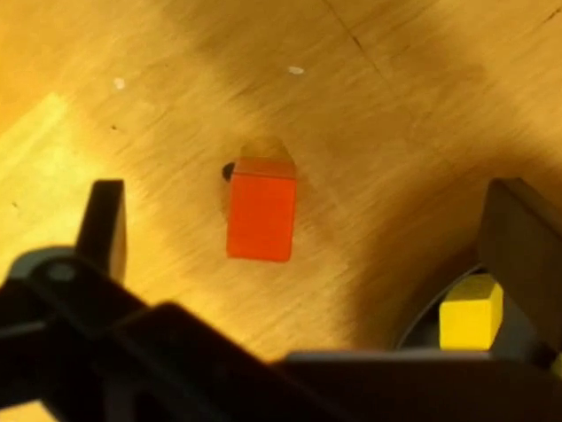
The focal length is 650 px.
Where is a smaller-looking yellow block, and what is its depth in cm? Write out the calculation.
Location: (472, 301)
Edge pixels: (440, 311), (502, 313)
Apparent size = sqrt((502 - 440)^2 + (313 - 311)^2) = 62 px
Real size ≈ 2.5 cm
Distance from the camera = focal length * real size / apparent size = 650 * 2.5 / 62 = 26.2 cm
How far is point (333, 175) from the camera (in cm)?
29.8
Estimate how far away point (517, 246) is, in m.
0.143
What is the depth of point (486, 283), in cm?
27.6
